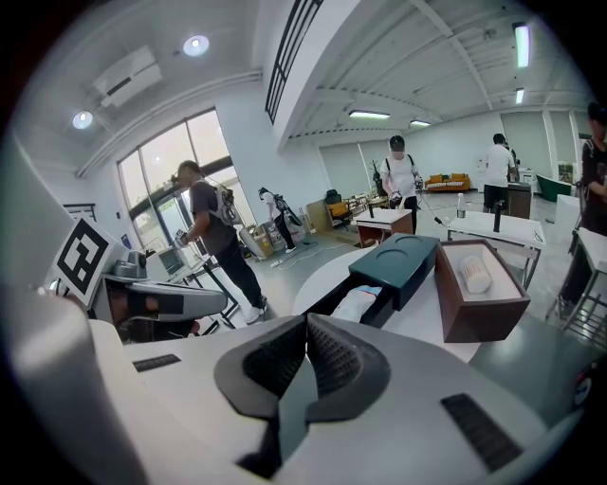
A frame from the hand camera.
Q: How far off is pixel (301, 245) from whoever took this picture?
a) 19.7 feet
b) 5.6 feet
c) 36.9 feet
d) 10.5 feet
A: d
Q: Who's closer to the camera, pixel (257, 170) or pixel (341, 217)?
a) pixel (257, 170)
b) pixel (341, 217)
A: a
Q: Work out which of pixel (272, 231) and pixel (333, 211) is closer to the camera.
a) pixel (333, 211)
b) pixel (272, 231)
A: b
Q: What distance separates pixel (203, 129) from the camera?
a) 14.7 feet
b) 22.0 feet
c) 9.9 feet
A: c
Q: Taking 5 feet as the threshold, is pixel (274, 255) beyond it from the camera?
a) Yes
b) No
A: a
